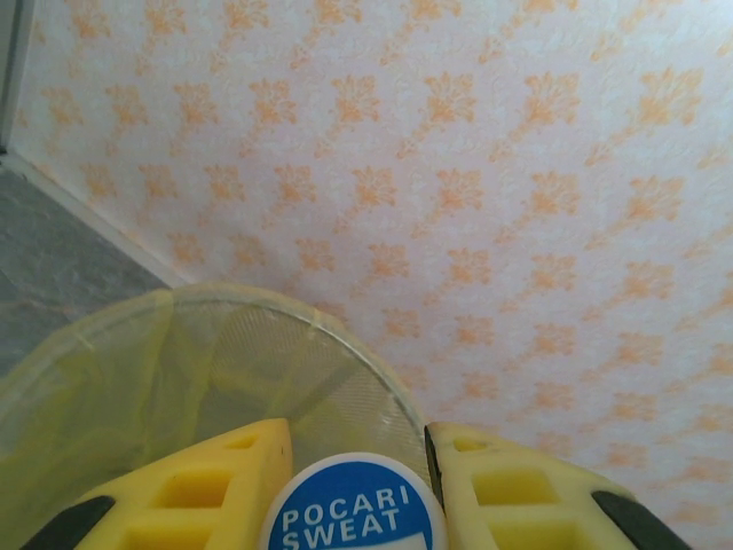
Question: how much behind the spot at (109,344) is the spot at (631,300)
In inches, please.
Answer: 10.3 inches.

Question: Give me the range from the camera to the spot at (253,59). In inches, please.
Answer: 18.3 inches.

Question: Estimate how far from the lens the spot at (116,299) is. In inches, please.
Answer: 21.7 inches.

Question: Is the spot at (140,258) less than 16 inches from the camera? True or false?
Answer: False.

